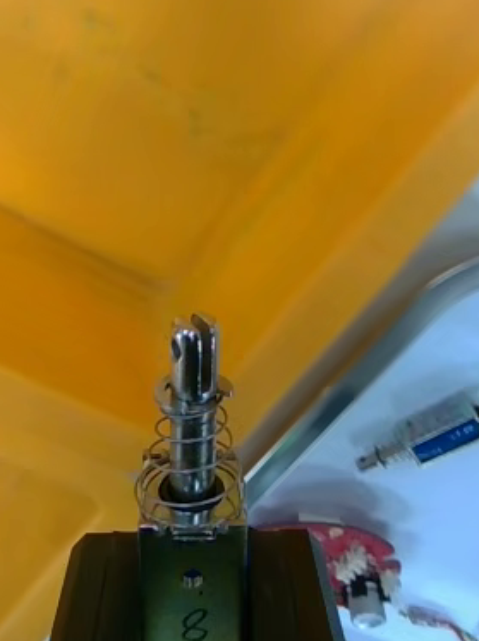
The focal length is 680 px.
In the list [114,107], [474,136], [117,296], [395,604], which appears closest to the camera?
[474,136]

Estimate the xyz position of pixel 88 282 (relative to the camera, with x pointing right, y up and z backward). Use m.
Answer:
(-0.049, 0.013, -0.219)

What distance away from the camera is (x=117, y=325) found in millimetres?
212

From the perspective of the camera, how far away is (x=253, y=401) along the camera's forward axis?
184 millimetres

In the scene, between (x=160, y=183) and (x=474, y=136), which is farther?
(x=160, y=183)

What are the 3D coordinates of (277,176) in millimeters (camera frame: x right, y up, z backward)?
(12, 45, -206)

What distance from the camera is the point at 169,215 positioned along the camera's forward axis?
0.222 m

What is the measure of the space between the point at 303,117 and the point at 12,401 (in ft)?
0.389

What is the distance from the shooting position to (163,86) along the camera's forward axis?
19.6cm

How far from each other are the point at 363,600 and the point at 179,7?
0.268 meters

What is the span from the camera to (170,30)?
186 millimetres

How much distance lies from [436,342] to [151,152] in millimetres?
131

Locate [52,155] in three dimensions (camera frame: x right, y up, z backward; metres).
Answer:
(-0.059, 0.052, -0.205)

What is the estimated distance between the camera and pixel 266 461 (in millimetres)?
252

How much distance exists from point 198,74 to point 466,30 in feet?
0.258

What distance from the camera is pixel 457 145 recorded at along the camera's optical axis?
0.146m

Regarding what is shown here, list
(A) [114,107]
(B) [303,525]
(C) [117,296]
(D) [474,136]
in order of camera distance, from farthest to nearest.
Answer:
(B) [303,525] → (C) [117,296] → (A) [114,107] → (D) [474,136]

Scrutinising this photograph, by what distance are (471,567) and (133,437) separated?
23.3 cm

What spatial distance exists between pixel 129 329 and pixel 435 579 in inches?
8.97

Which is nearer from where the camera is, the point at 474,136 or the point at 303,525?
the point at 474,136

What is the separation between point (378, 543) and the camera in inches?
12.14

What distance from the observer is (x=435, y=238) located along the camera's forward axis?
239 millimetres

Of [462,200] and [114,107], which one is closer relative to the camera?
[114,107]
